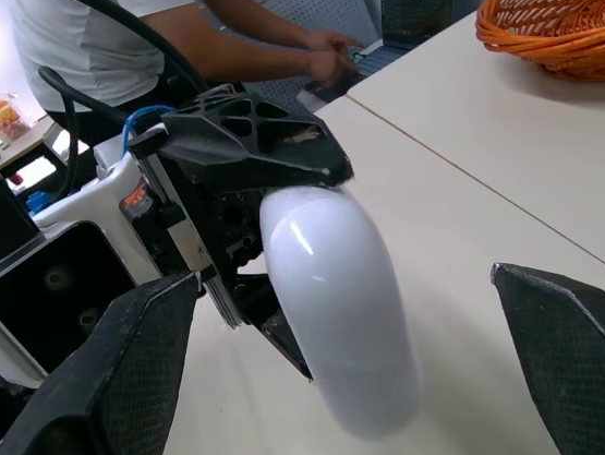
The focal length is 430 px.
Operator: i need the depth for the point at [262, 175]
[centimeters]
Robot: 9.5 centimeters, roughly.
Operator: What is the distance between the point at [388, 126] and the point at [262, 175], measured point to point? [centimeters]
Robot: That's roughly 44.7 centimeters.
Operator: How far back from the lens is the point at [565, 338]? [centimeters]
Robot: Depth: 7.3 centimeters.
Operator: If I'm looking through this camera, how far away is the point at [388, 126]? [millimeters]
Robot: About 513 millimeters.
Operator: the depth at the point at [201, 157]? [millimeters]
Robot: Around 110 millimeters.
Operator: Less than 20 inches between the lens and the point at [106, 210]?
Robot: Yes
